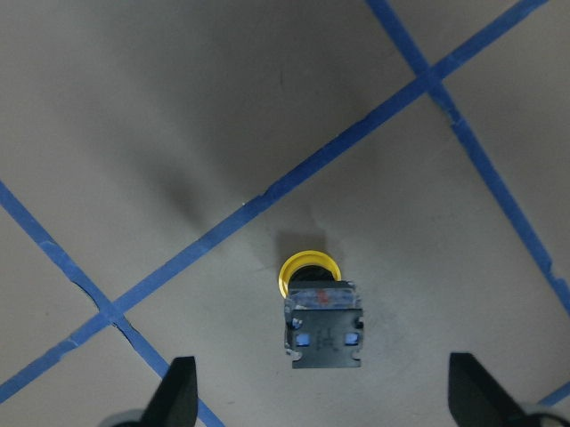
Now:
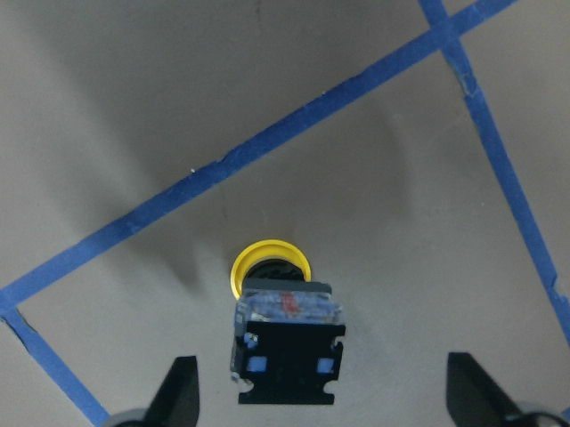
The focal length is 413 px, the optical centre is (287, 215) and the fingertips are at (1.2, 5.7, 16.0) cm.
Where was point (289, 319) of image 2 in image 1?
[322, 307]
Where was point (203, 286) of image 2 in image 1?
[258, 290]
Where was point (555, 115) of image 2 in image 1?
[531, 131]
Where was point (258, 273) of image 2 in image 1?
[299, 277]
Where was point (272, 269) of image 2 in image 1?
[310, 274]
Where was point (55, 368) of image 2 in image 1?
[154, 360]
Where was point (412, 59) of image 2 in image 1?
[405, 101]
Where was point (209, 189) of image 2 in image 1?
[256, 216]
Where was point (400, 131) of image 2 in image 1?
[401, 157]
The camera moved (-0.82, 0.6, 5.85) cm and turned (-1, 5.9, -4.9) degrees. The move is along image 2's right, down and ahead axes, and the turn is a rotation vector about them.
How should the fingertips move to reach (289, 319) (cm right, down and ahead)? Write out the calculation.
Same point in image 1: (322, 307)
Lens distortion: small
With the camera's turn undone = (322, 307) rotated by (1, -5.9, 4.9) degrees = (272, 300)
Parallax in y = 300 - 319 = -19 px
Pixels from centre = 300 - 215 = 85 px
Depth = (focal length × move down - pixels from centre × move ahead) / parallax = (413 × 0.6 - 85 × 5.85) / (-19) = (247.8 - 497.25) / (-19) = -249.45 / (-19) = 13.1 cm
Right of the camera = (x - centre x) × depth / focal length = (289 - 287) × 13.1 / 413 = 0.1 cm
Down from the camera = (y - centre y) × depth / focal length = (319 - 215) × 13.1 / 413 = 3.3 cm
From the fingertips = (right, down, depth) - fingertips = (0.1, 3.3, 13.1) - (1.2, 5.7, 16.0) = (-1.1, -2.4, -2.9) cm
Between the fingers? no
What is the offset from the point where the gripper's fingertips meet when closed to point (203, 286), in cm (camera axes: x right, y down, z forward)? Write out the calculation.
Same point in image 1: (258, 290)
Lens distortion: small
With the camera's turn undone = (258, 290) rotated by (1, -5.9, 4.9) degrees = (209, 279)
Parallax in y = 279 - 286 = -7 px, too small to triangulate
Depth ≈ 20.2 cm
Right of the camera = (x - centre x) × depth / focal length = (203 - 287) × 20.2 / 413 = -4.1 cm
Down from the camera = (y - centre y) × depth / focal length = (286 - 215) × 20.2 / 413 = 3.5 cm
From the fingertips = (right, down, depth) - fingertips = (-4.1, 3.5, 20.2) - (1.2, 5.7, 16.0) = (-5.3, -2.2, 4.2) cm
Between the fingers? no
